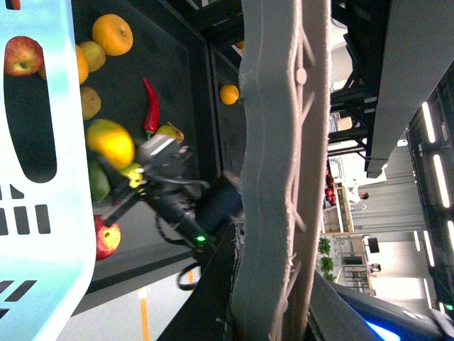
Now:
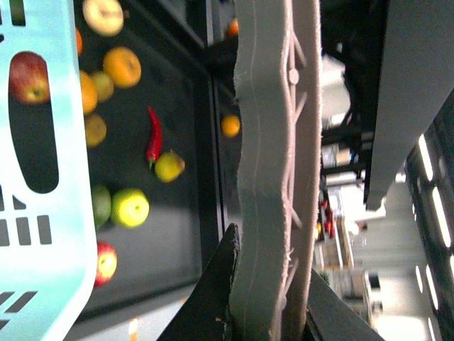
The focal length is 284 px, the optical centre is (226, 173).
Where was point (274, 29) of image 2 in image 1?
moved
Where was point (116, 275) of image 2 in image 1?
[121, 247]
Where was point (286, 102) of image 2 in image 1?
moved
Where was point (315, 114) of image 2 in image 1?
moved
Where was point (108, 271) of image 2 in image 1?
[113, 243]
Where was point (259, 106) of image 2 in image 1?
moved
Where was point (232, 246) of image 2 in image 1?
on the gripper
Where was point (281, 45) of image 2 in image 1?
moved
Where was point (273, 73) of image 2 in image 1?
moved
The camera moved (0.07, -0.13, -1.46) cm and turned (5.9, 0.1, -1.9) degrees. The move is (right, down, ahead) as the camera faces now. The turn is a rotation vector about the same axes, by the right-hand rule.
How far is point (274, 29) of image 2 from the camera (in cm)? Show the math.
In image 1: it moved, so can't triangulate
Estimated depth ≈ 6.3 cm
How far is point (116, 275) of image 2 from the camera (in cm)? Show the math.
In image 1: (121, 247)
Lens distortion: small
Without the rotation = (121, 247) rotated by (-5.9, -0.1, 1.9) degrees = (114, 276)
Parallax in x = 114 − 116 = -2 px, too small to triangulate
Estimated depth ≈ 56.4 cm
